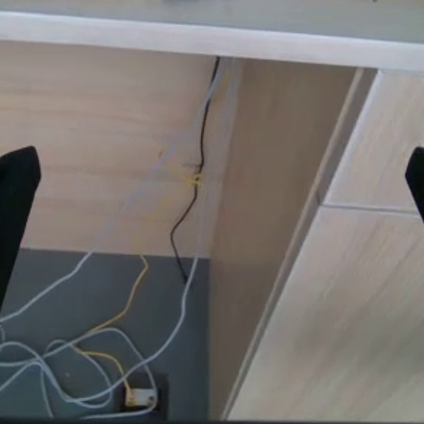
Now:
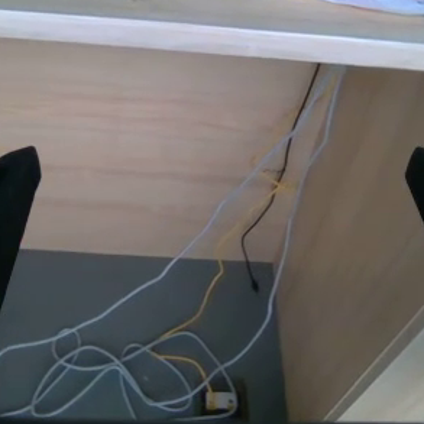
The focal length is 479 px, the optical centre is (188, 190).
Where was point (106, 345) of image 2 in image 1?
[30, 340]
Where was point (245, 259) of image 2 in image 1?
[175, 255]
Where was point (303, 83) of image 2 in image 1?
[206, 75]
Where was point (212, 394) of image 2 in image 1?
[131, 390]
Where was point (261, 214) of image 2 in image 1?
[186, 210]
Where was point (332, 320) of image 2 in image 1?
[229, 316]
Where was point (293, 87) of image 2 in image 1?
[196, 79]
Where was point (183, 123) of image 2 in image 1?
[93, 117]
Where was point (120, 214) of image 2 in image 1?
[48, 209]
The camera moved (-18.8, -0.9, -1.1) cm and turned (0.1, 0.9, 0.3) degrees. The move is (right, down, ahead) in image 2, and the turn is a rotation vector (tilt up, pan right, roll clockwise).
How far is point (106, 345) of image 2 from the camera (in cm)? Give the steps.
Same point in image 1: (30, 340)
Lens distortion: small
With the camera's turn undone = (30, 340) rotated by (-0.1, -0.9, -0.3) degrees = (22, 343)
Parallax in x = 22 - 106 = -84 px
Pixels from centre = 22 - 188 = -166 px
Depth = (focal length * move right - pixels from centre * move ahead) / parallax = (479 * (-18.8) - (-166) * (-1.1)) / (-84) = (-9005.2 - 182.6) / (-84) = -9187.8 / (-84) = 109.4 cm
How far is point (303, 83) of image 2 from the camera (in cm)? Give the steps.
Same point in image 1: (206, 75)
Lens distortion: small
With the camera's turn undone = (206, 75) rotated by (-0.1, -0.9, -0.3) degrees = (198, 76)
Parallax in x = 198 - 303 = -105 px
Pixels from centre = 198 - 188 = 10 px
Depth = (focal length * move right - pixels from centre * move ahead) / parallax = (479 * (-18.8) - 10 * (-1.1)) / (-105) = (-9005.2 - (-11)) / (-105) = -8994.2 / (-105) = 85.7 cm
